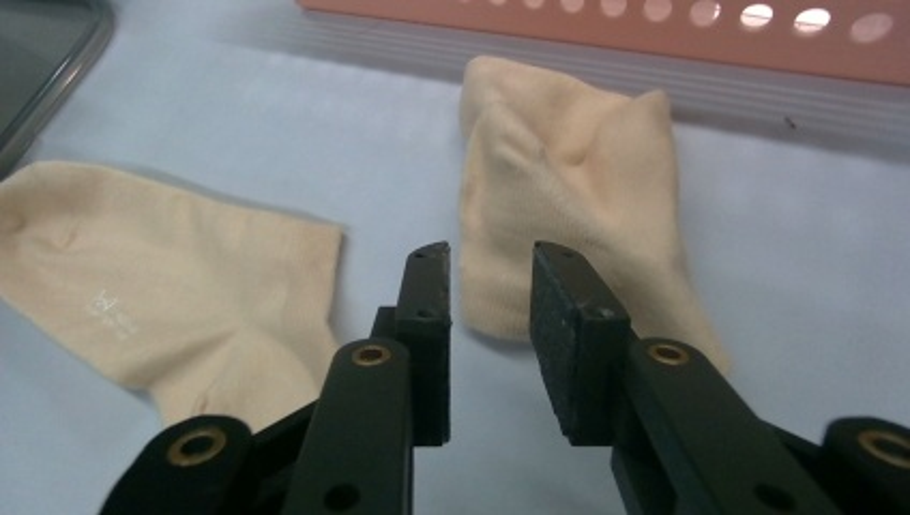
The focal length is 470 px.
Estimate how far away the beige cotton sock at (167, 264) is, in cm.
18.7
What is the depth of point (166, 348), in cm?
17.3
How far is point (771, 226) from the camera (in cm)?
14.5
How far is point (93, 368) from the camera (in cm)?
18.4
